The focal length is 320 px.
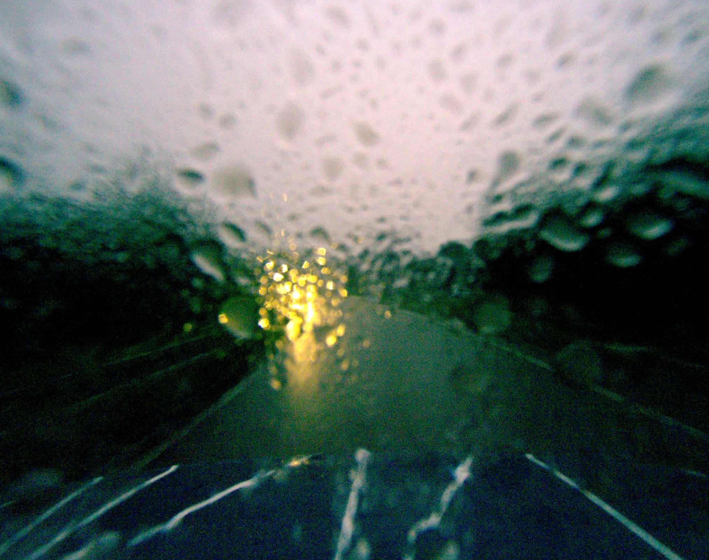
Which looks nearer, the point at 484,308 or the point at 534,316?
the point at 534,316

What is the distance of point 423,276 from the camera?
7574cm

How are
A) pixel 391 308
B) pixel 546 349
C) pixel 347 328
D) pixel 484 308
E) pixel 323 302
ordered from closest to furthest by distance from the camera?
pixel 546 349, pixel 347 328, pixel 484 308, pixel 391 308, pixel 323 302

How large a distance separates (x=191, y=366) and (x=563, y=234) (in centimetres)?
1759

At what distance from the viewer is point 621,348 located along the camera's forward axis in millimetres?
9444

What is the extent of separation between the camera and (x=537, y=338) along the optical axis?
10446 millimetres

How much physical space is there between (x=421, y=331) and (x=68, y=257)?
52.6ft

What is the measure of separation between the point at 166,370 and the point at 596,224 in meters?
16.1

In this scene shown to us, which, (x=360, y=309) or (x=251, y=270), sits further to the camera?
(x=251, y=270)

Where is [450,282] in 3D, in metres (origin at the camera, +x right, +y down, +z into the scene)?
(22.04, 0.68, 72.13)

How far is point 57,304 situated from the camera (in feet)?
52.2

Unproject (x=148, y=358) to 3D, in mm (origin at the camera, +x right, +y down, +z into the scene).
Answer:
(-4330, 1655, 6831)

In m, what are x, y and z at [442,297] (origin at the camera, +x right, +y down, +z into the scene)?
(11.68, 2.38, 41.76)

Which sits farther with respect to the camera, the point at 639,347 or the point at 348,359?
the point at 639,347

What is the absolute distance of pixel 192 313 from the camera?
68.8 feet

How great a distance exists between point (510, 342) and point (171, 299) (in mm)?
20303

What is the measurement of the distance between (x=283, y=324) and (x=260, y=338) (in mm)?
3723

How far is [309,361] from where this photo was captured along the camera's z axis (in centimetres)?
752

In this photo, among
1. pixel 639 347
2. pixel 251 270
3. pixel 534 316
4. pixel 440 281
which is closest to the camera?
pixel 639 347

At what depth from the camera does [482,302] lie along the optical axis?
22343 mm

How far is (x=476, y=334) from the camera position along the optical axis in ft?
35.4

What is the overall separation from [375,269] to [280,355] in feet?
224

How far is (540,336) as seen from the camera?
35.4 ft
